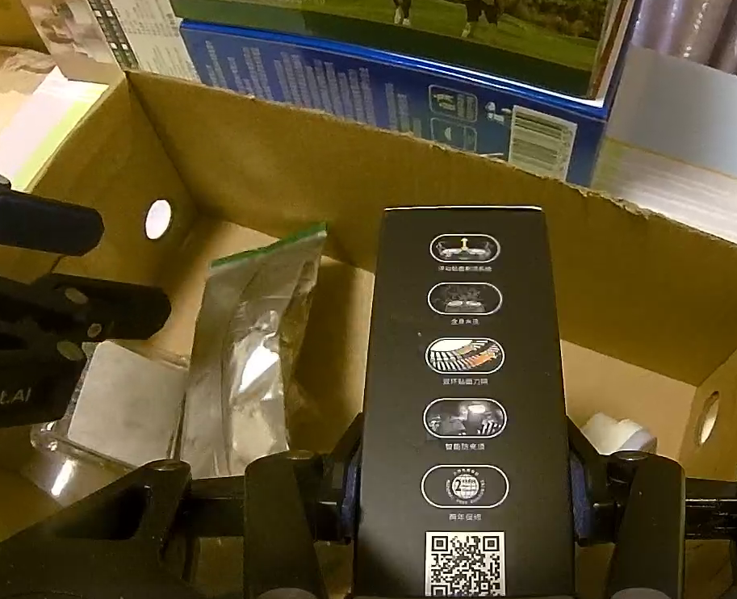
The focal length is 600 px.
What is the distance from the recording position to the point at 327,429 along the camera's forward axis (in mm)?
326

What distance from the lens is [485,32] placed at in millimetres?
284

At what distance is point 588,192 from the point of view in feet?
0.72

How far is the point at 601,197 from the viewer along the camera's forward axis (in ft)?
0.71

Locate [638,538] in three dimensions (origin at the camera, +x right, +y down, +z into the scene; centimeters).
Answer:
(3.3, 3.1, 6.6)

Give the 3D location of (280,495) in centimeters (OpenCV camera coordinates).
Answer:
(-1.3, 2.8, 8.4)

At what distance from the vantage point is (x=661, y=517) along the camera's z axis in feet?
0.23

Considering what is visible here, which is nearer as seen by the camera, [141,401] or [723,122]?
[141,401]

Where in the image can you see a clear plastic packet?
[118,413]

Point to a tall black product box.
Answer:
(465, 389)

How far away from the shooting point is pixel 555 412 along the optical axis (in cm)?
9.5

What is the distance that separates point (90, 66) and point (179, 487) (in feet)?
1.65

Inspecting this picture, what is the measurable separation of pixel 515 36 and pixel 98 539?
28.5 centimetres

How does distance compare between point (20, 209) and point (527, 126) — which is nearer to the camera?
point (20, 209)

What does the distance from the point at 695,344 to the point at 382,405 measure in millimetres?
230

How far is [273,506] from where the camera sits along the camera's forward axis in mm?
80

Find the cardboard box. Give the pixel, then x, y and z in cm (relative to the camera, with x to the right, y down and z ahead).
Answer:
(626, 258), at (10.9, -1.7, 23.9)

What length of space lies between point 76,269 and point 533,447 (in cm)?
28.9

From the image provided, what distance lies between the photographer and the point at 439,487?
0.300ft

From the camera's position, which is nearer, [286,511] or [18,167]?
[286,511]
